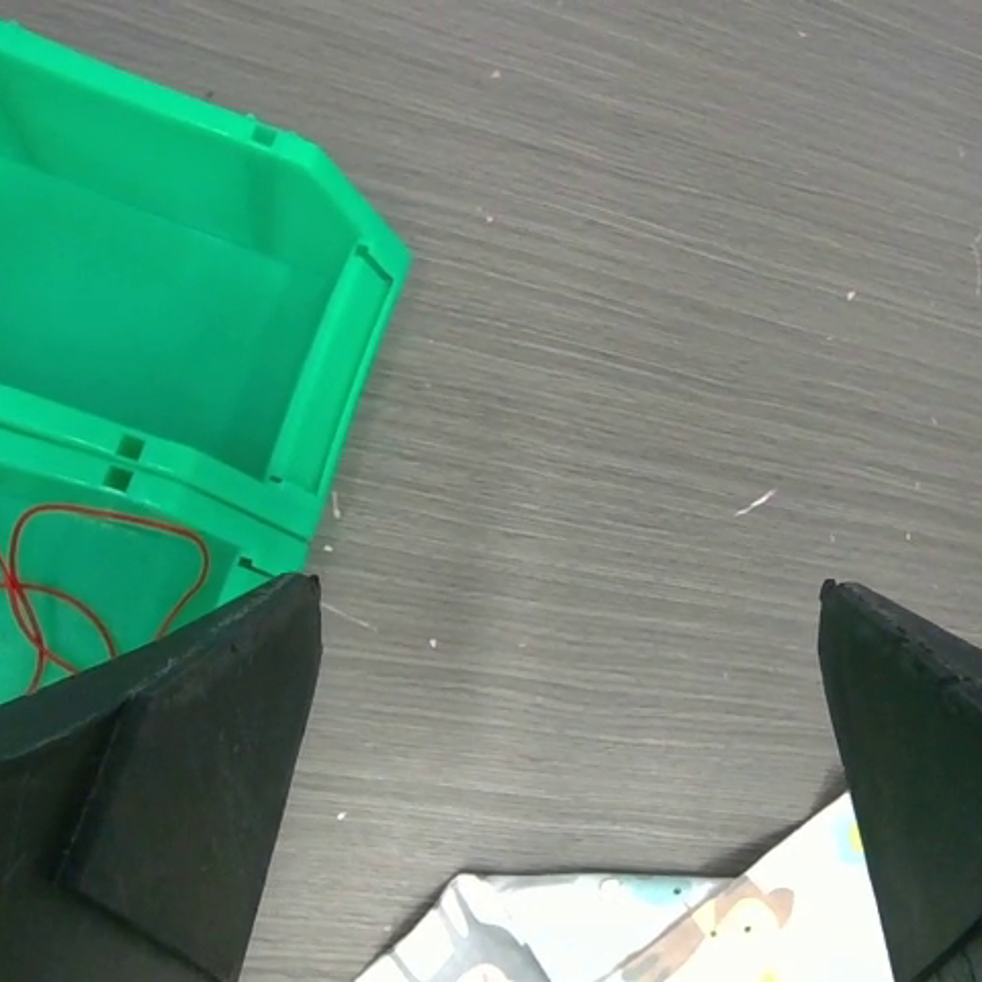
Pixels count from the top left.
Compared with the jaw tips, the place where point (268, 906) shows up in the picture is lower.
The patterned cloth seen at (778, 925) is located 27.2 cm from the end effector's fingertips.
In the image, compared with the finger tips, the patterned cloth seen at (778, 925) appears lower.
